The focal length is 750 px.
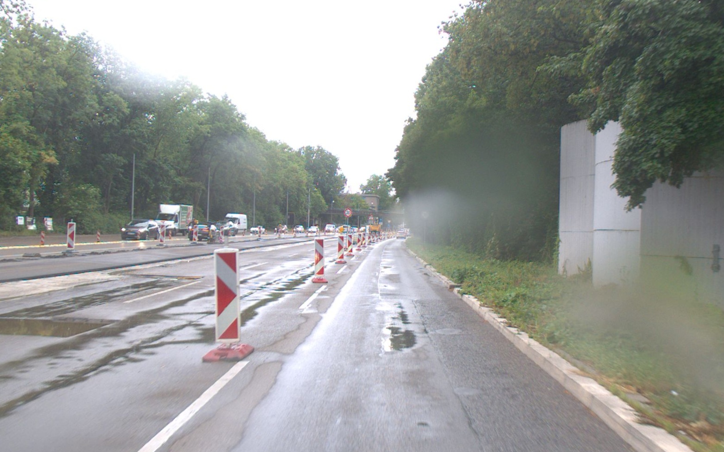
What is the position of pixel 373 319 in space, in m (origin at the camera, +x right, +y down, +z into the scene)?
(0.21, 1.59, 13.25)

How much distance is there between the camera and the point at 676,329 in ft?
30.2

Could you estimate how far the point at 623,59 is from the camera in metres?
12.6

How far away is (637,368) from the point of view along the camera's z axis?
7.10m

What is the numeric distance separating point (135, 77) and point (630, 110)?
61083 millimetres

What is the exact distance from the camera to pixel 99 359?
8861mm

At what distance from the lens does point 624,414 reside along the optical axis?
19.3 ft

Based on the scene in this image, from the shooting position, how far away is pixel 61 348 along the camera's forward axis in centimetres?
947

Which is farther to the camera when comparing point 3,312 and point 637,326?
point 3,312

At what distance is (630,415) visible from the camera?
5.86 metres

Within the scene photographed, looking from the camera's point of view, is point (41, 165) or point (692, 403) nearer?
point (692, 403)

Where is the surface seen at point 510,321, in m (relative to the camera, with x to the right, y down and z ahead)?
(2.35, 1.44, 11.73)

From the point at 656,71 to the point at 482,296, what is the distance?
6879mm

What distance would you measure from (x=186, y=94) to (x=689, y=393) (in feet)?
260

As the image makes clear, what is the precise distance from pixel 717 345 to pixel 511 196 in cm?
2180

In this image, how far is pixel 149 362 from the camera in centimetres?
868

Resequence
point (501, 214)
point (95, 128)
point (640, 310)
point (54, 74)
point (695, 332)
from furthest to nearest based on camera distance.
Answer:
point (95, 128) → point (54, 74) → point (501, 214) → point (640, 310) → point (695, 332)

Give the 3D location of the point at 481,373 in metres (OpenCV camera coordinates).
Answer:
(1.35, 1.60, 8.39)

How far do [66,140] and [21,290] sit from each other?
43398mm

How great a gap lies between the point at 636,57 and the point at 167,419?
375 inches

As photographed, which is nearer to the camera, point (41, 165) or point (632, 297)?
point (632, 297)

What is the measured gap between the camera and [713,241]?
14.2 metres

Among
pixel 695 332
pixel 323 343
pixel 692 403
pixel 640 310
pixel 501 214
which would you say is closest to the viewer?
pixel 692 403
